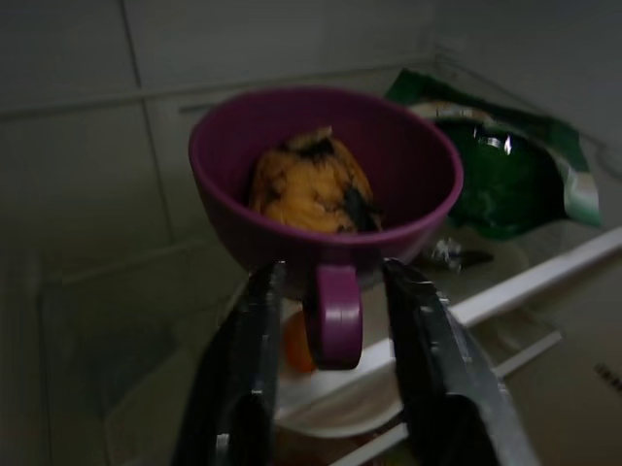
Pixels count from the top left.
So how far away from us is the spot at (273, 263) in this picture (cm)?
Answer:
About 11.1 cm
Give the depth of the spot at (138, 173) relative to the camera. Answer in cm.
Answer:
About 32.9 cm
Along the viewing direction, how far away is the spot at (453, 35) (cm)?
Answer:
About 37.5 cm
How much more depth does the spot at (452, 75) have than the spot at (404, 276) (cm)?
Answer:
About 29.0 cm
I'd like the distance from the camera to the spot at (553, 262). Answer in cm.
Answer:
About 19.5 cm
